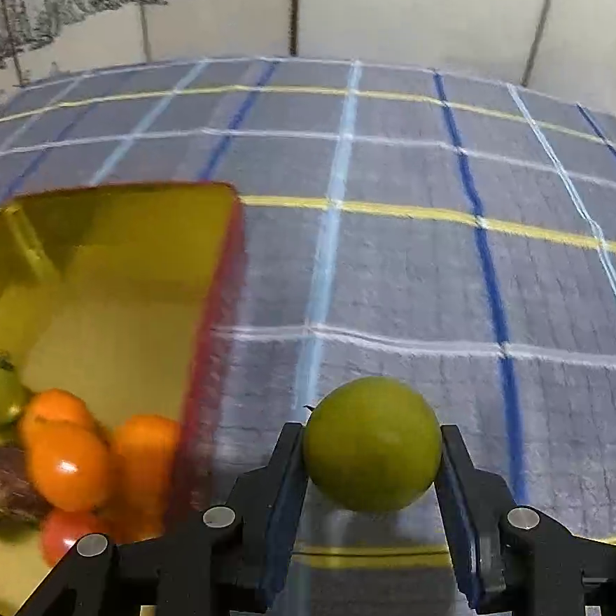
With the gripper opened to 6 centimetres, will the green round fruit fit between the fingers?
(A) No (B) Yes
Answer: (B)
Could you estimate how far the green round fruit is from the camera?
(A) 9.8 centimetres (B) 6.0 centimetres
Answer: (A)
